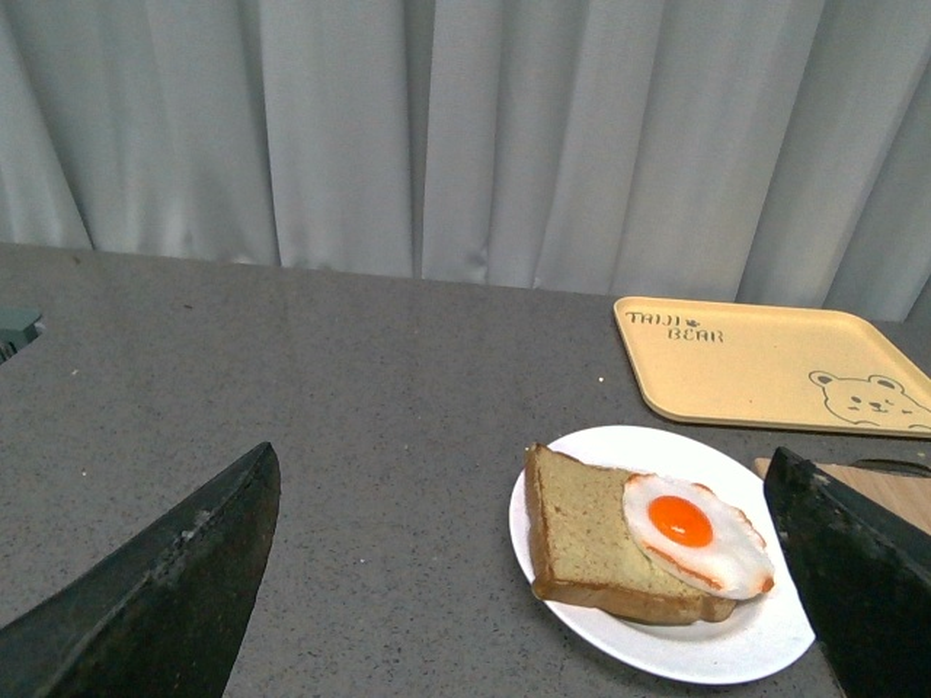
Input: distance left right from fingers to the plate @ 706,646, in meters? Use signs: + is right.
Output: +0.130
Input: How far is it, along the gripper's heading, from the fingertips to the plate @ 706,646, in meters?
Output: 0.126
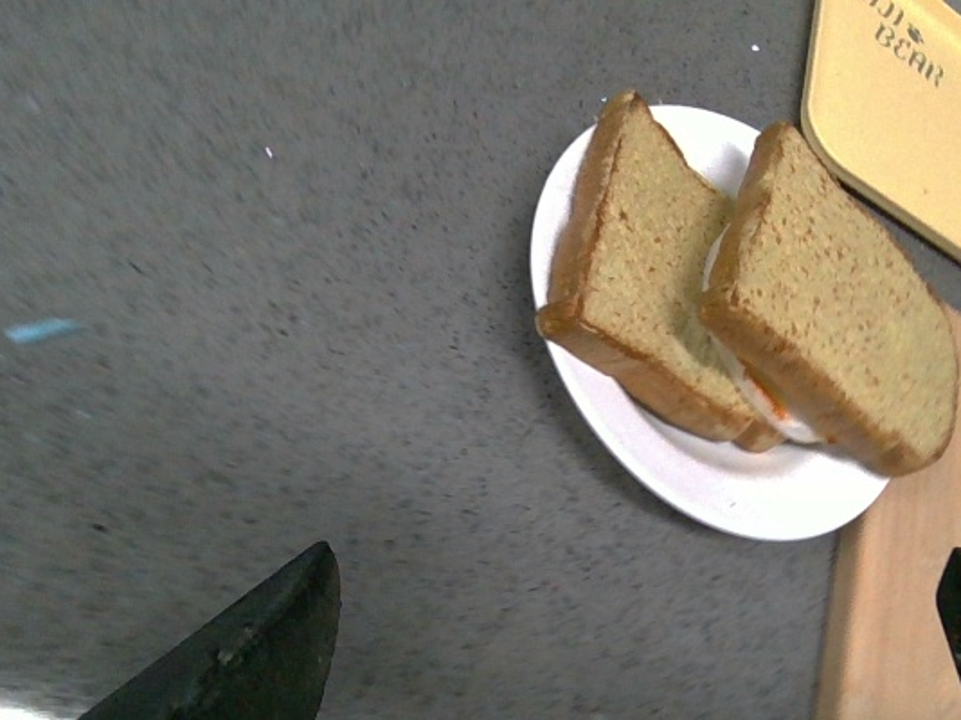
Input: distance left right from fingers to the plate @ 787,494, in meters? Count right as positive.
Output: +0.082
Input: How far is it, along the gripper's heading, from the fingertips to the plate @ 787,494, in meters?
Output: 0.172
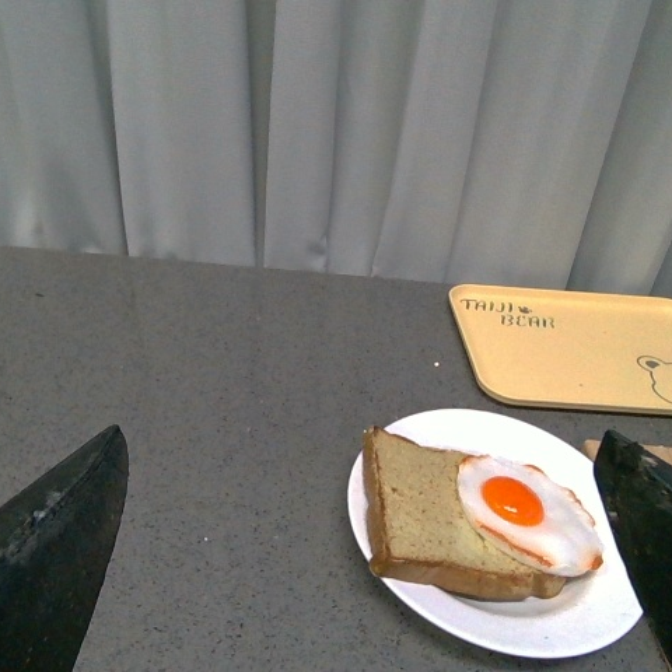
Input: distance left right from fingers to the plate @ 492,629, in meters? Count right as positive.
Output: +0.098
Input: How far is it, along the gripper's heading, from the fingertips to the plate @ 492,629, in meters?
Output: 0.116
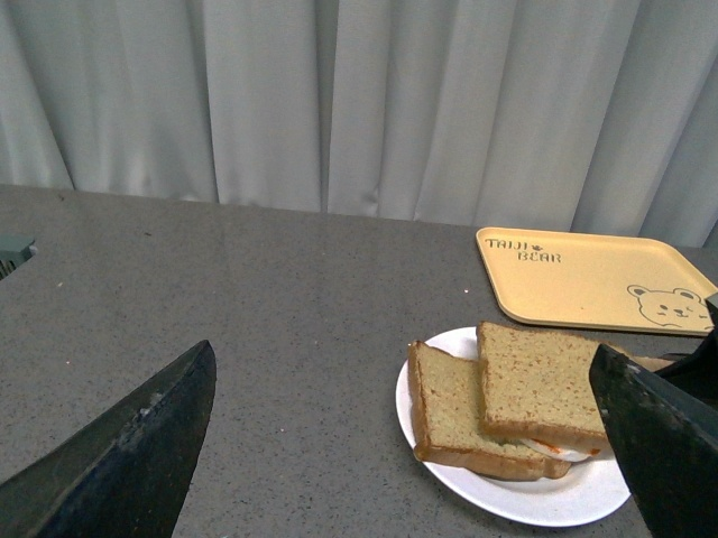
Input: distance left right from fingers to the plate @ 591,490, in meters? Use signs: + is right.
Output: +0.166
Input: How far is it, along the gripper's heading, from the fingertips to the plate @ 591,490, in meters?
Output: 0.130
